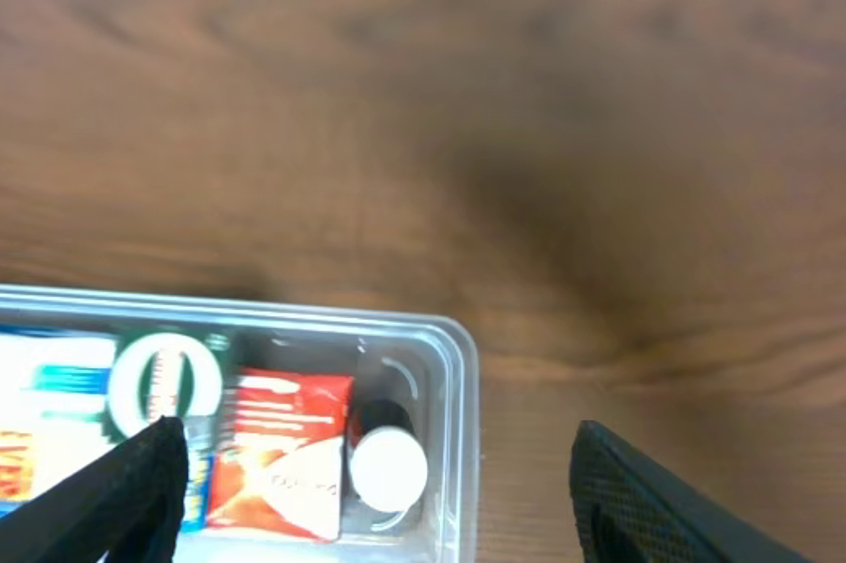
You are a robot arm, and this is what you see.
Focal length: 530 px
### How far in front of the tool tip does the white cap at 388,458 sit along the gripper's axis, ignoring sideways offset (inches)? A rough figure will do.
4 in

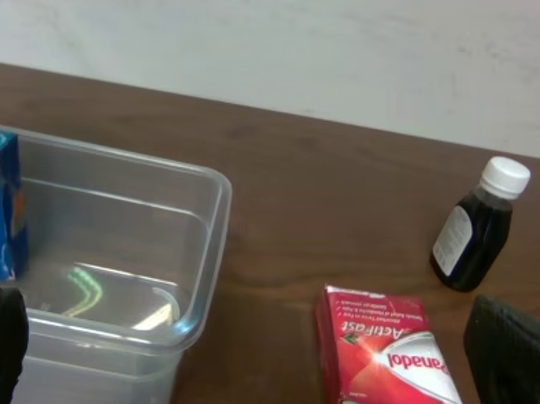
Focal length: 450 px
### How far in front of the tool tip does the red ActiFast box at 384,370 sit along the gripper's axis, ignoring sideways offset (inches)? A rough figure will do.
4 in

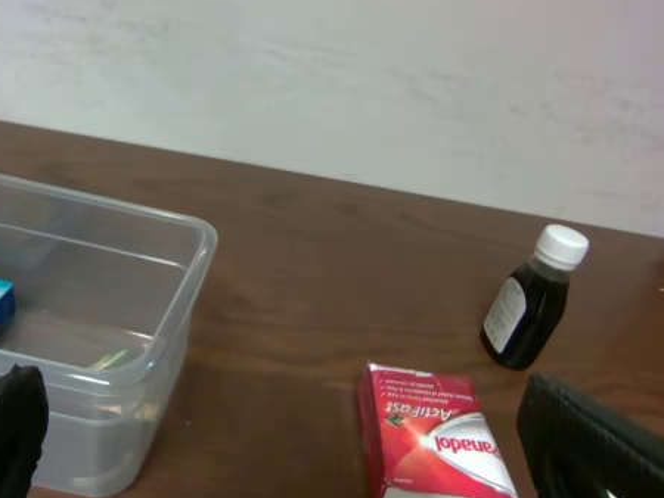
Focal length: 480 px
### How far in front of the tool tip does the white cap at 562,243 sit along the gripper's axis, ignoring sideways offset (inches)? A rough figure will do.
9 in

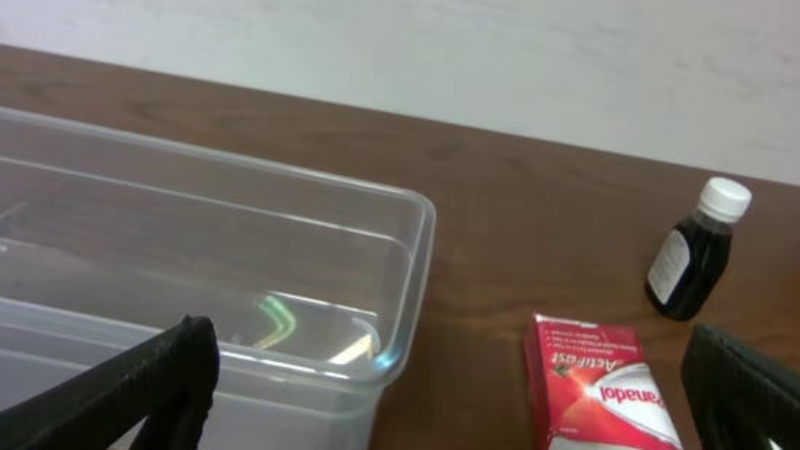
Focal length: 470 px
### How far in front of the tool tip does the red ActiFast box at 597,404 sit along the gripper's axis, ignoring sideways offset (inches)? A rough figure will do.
4 in

